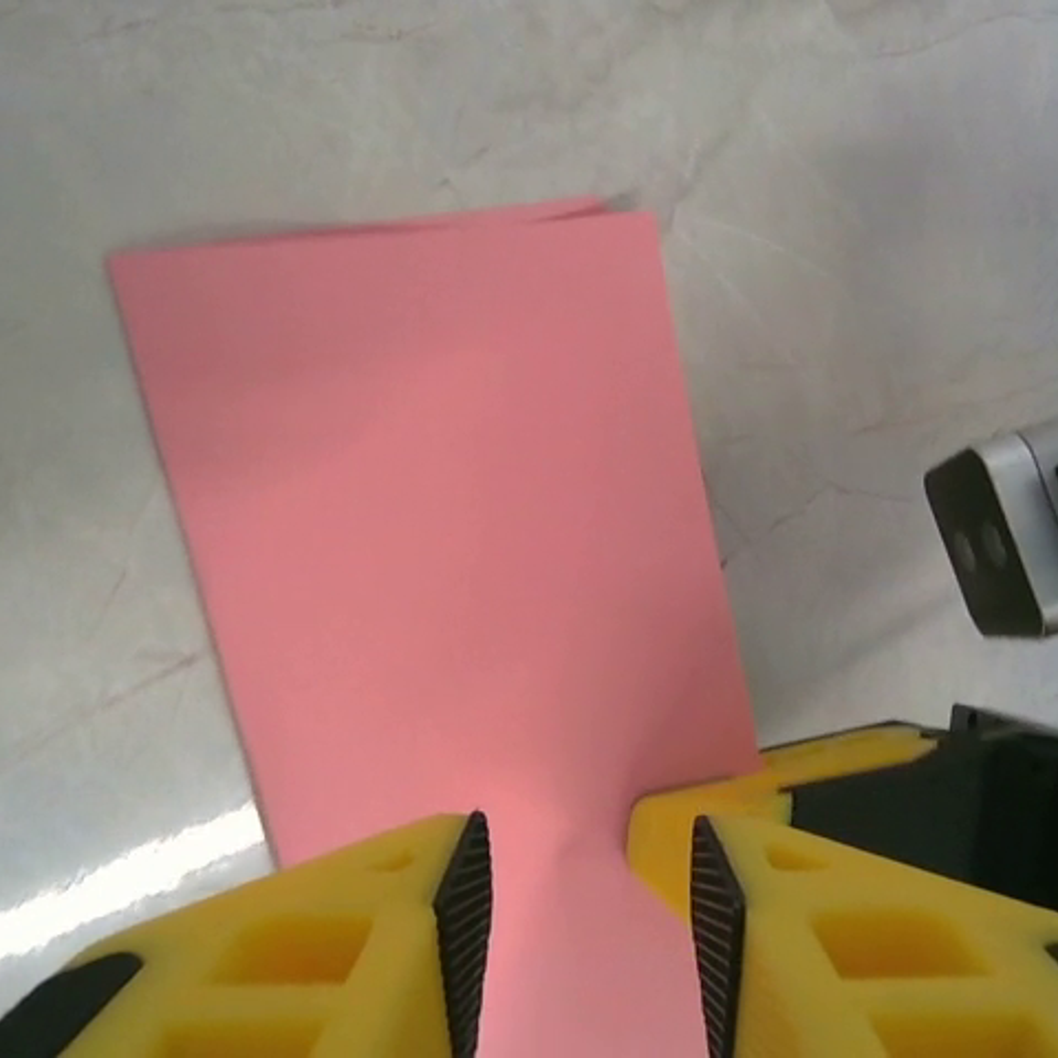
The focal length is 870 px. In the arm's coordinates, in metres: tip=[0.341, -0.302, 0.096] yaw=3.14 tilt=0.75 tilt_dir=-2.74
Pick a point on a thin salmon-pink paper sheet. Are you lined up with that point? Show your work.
Thin salmon-pink paper sheet: pixel (426, 428)
Going straight down, the gripper lands at: (298, 676)
Error right in the image ~ 0.027 m
Error up in the image ~ 0.041 m
Image right, in the arm's axes = (cos(yaw), sin(yaw)) = (cos(3.14), sin(3.14)) = (-1.000, 0.002)
Image up, in the arm's axes = (-sin(yaw), cos(yaw)) = (-0.002, -1.000)
Move = error right * image right + error up * image up = 0.027 * (-1.000, 0.002) + 0.041 * (-0.002, -1.000) = (-0.027, -0.041) m
New position = tip + move = (0.341, -0.302) + (-0.027, -0.041) = (0.314, -0.343) m
Length of the move = sqrt((-0.027)**2 + (-0.041)**2) = 0.049 m
Lined up (within 0.02 m)? 0.049 >= 0.02, so no
